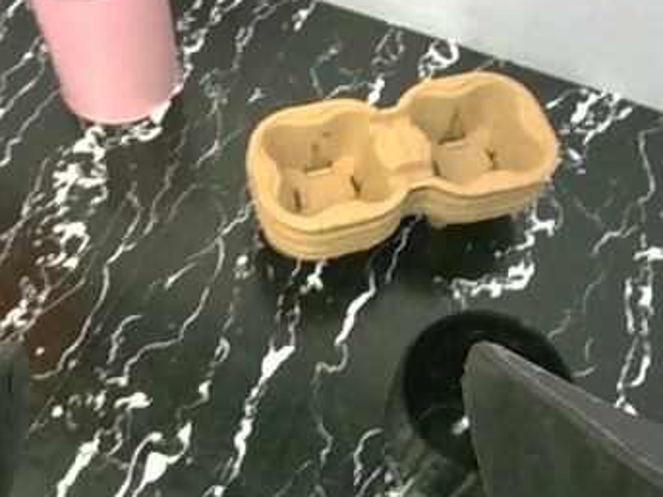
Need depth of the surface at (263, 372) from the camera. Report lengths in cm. About 53.1 cm
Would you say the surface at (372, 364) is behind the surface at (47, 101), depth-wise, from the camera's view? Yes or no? No
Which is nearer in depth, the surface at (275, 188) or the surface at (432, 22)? The surface at (275, 188)
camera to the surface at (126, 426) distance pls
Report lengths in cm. About 50.5 cm
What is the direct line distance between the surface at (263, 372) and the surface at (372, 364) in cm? About 7.6 cm
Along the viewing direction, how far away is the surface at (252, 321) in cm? About 55.0 cm
